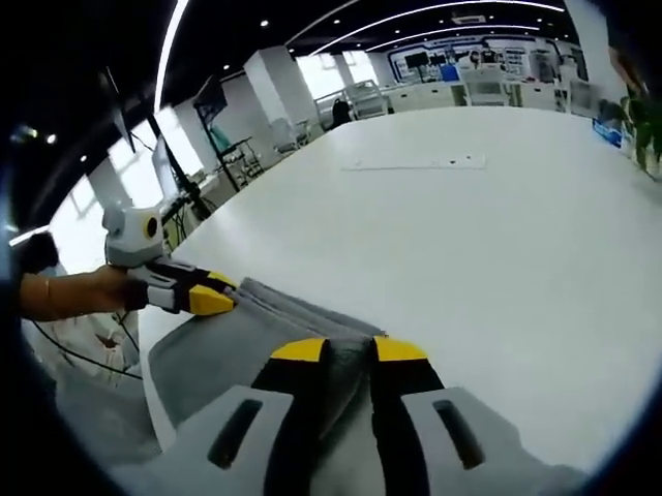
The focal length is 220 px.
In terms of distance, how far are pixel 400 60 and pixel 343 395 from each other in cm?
772.0

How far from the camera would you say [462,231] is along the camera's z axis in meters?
0.205

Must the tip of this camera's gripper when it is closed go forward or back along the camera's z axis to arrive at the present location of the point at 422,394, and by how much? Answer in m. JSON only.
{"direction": "back", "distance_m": 0.073}

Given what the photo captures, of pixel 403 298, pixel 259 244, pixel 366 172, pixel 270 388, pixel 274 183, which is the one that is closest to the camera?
pixel 270 388

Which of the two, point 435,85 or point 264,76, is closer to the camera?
point 435,85

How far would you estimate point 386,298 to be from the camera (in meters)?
0.183

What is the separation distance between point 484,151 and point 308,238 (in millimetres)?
353

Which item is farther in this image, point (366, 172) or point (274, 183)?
point (274, 183)

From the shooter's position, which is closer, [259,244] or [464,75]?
[259,244]

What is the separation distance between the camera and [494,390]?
89 mm

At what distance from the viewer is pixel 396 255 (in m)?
0.218

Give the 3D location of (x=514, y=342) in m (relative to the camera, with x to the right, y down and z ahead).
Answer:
(0.121, 0.072, 0.105)

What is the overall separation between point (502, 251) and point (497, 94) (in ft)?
8.214

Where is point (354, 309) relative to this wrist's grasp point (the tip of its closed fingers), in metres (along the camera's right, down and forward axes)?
(-0.001, 0.005, 0.058)

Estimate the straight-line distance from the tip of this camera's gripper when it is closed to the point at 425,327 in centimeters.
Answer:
5.6

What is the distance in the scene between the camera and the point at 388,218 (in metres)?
0.271

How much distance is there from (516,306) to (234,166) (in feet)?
7.947

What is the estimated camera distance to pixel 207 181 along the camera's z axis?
201.8 cm

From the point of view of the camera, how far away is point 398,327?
0.157 m

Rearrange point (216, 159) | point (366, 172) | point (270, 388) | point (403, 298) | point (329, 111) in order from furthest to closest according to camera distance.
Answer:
point (216, 159) → point (329, 111) → point (366, 172) → point (403, 298) → point (270, 388)

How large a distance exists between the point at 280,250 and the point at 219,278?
10.0 centimetres

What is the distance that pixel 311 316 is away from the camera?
0.547 ft

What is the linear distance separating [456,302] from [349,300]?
96 millimetres

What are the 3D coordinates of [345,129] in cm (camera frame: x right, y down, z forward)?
(1.6, -49.9, 89.4)

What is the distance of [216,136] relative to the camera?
152.3 cm

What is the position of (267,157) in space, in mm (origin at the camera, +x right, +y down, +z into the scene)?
(-1199, -1331, 3180)

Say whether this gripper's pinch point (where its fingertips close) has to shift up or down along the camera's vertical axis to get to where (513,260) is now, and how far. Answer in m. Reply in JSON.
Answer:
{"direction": "up", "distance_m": 0.037}
